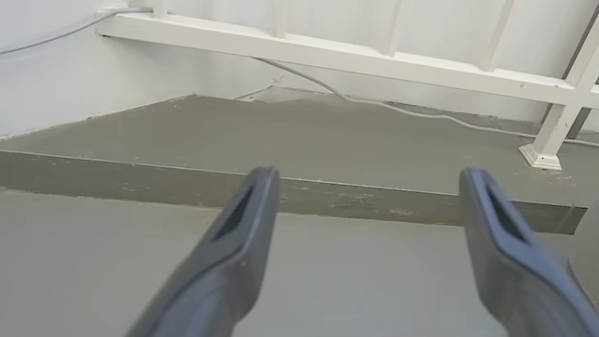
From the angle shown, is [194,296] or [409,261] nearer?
[194,296]

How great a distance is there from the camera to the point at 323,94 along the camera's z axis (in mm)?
1059

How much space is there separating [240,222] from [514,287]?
5.2 centimetres

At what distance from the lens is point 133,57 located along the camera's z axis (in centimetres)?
82.3

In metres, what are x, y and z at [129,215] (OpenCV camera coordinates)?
(-0.269, 0.075, 0.762)

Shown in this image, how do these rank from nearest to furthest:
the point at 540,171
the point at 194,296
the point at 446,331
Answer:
the point at 194,296 < the point at 446,331 < the point at 540,171

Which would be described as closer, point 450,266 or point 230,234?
point 230,234

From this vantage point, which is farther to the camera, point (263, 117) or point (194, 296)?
point (263, 117)

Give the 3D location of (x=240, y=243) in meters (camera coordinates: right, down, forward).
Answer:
(-0.010, 0.013, 0.083)

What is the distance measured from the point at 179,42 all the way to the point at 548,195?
2.432 feet

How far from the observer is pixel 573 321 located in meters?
0.063

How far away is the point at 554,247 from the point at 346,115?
0.500 meters

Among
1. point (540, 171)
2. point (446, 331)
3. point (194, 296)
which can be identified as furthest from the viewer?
point (540, 171)

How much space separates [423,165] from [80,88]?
621mm

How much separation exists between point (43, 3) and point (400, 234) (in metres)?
0.662

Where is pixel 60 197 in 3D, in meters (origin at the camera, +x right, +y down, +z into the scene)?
(-0.380, 0.045, 0.772)

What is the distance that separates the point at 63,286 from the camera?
641 mm

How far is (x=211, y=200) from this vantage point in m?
0.790

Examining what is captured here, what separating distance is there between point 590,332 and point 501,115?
44.76 inches

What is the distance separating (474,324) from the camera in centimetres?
66.6

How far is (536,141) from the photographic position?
946 mm

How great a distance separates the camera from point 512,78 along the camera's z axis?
815 millimetres

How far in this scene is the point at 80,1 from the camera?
2.315 ft
